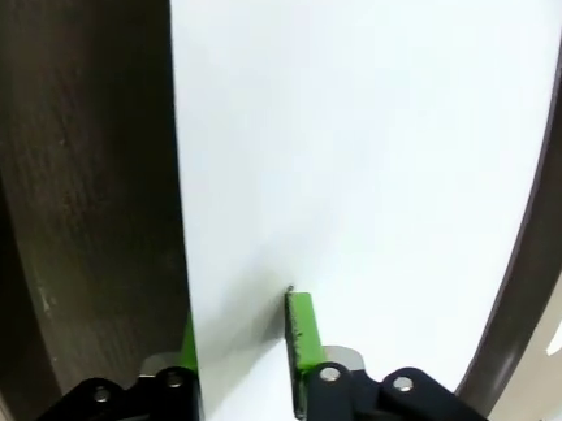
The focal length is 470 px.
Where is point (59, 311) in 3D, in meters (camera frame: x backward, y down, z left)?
(-0.152, 0.037, 0.078)

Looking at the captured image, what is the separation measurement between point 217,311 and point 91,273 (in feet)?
0.149

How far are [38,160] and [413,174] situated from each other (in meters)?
0.132

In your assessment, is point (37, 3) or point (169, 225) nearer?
point (37, 3)

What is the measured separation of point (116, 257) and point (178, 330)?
45mm

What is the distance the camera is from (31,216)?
13.2 cm

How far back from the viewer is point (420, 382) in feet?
0.341

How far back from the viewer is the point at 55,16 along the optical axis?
109 millimetres

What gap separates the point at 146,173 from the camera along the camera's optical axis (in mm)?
144

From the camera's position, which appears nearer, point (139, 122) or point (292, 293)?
point (139, 122)

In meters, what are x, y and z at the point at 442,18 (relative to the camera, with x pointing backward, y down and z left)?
(-0.151, -0.066, -0.059)

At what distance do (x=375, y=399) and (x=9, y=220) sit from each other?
0.116 metres

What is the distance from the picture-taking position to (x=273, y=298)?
169 millimetres

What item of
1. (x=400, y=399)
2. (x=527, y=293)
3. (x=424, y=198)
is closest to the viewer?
(x=400, y=399)

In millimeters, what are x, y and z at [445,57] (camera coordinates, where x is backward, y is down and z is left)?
(-158, -54, -61)

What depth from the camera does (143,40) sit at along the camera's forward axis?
0.408ft

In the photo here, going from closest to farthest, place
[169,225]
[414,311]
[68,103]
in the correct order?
[68,103] → [169,225] → [414,311]

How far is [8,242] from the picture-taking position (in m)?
0.131

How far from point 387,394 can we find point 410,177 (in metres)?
0.096

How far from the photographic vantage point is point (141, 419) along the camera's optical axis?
9.3 centimetres

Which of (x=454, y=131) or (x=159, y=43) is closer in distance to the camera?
(x=159, y=43)

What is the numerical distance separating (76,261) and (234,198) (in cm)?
5.9

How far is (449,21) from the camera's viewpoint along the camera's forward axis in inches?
6.01
